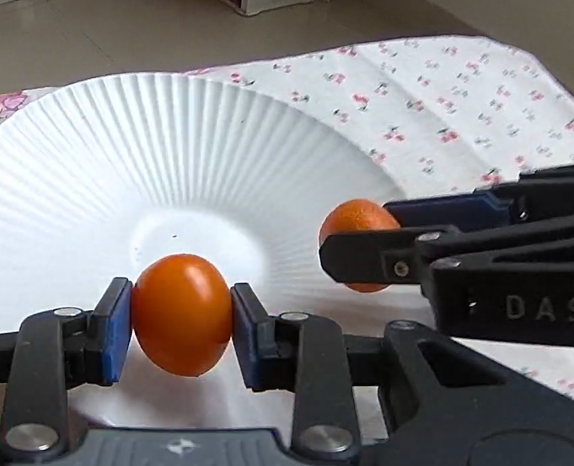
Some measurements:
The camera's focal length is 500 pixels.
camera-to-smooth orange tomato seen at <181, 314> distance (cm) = 13.2
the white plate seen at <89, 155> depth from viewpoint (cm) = 22.2
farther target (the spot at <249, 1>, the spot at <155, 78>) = spot at <249, 1>
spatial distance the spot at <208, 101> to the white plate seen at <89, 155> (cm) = 7.0
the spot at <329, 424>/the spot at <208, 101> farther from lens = spot at <208, 101>
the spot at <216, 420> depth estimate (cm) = 16.3
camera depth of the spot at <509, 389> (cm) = 7.5
